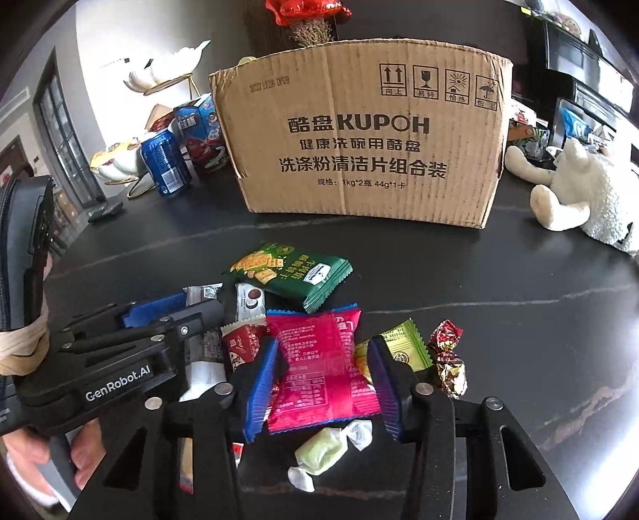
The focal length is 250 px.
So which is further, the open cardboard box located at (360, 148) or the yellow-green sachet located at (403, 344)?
The open cardboard box.
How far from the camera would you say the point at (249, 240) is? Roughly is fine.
About 23 cm.
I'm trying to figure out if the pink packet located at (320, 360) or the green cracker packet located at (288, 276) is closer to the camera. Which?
The pink packet.
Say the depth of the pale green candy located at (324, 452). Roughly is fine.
About 10 cm.
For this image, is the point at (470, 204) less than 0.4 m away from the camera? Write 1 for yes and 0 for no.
1
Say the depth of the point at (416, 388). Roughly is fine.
About 7 cm.
